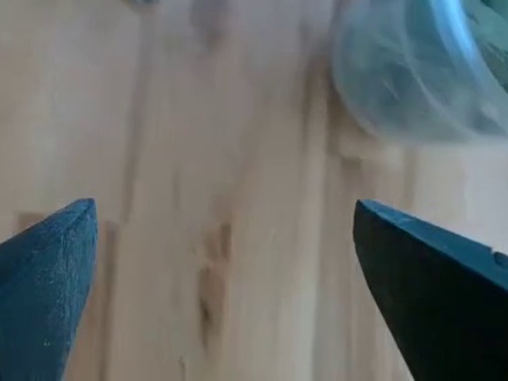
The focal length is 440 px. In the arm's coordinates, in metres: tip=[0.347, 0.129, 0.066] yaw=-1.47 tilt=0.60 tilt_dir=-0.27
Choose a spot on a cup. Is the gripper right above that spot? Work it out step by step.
Cup: at (500, 23)
Spot straight below the gripper: (170, 220)
Error right in the image ≈ 0.114 m
Error up in the image ≈ 0.074 m
Image right, in the arm's axes = (cos(yaw), sin(yaw)) = (cos(-1.47), sin(-1.47)) = (0.101, -0.995)
Image up, in the arm's axes = (-sin(yaw), cos(yaw)) = (0.995, 0.101)
Move = error right × image right + error up × image up = 0.114 × (0.101, -0.995) + 0.074 × (0.995, 0.101) = (0.085, -0.106) m
Target = tip + move = (0.347, 0.129) + (0.085, -0.106) = (0.432, 0.023) m
Distance to move = √(0.085² + (-0.106)²) = 0.136 m
Lined up (within 0.02 m)? 0.136 ≥ 0.02, so no
